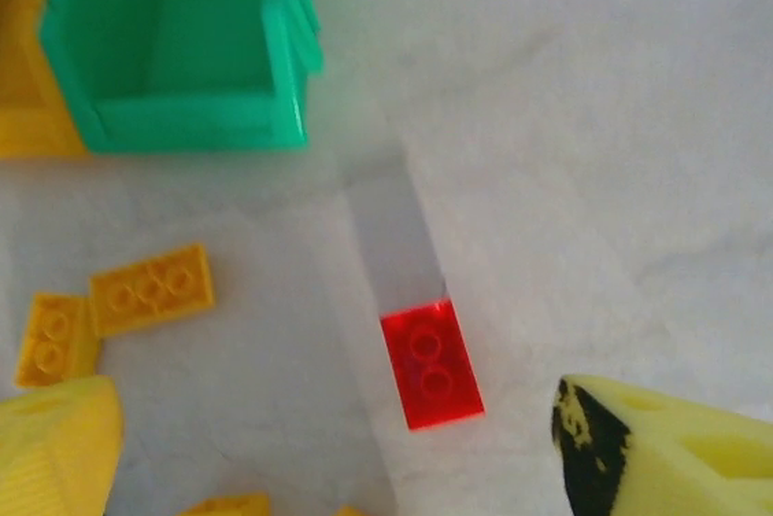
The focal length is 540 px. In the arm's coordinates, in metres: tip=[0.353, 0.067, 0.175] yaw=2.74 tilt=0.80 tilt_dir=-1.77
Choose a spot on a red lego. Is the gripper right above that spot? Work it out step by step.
Red lego: pixel (431, 364)
Where the gripper would land: (406, 389)
Gap right in the image ≈ 0.011 m
Gap up in the image ≈ 0.010 m
Image right, in the arm's axes = (cos(yaw), sin(yaw)) = (cos(2.74), sin(2.74)) = (-0.920, 0.391)
Image up, in the arm's axes = (-sin(yaw), cos(yaw)) = (-0.391, -0.920)
Move = gap right × image right + gap up × image up = 0.011 × (-0.920, 0.391) + 0.010 × (-0.391, -0.920) = (-0.014, -0.005) m
Target = tip + move = (0.353, 0.067) + (-0.014, -0.005) = (0.339, 0.062) m
Distance to move = √((-0.014)² + (-0.005)²) = 0.015 m
Lined up (within 0.02 m)? 0.015 < 0.02, so yes
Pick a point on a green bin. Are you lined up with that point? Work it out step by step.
Green bin: pixel (184, 124)
Where the gripper would land: (406, 389)
Gap right in the image ≈ -0.101 m
Gap up in the image ≈ 0.125 m
Image right, in the arm's axes = (cos(yaw), sin(yaw)) = (cos(2.74), sin(2.74)) = (-0.920, 0.391)
Image up, in the arm's axes = (-sin(yaw), cos(yaw)) = (-0.391, -0.920)
Move = gap right × image right + gap up × image up = -0.101 × (-0.920, 0.391) + 0.125 × (-0.391, -0.920) = (0.044, -0.154) m
Target = tip + move = (0.353, 0.067) + (0.044, -0.154) = (0.397, -0.087) m
Distance to move = √(0.044² + (-0.154)²) = 0.160 m
Lined up (within 0.02 m)? 0.160 ≥ 0.02, so no
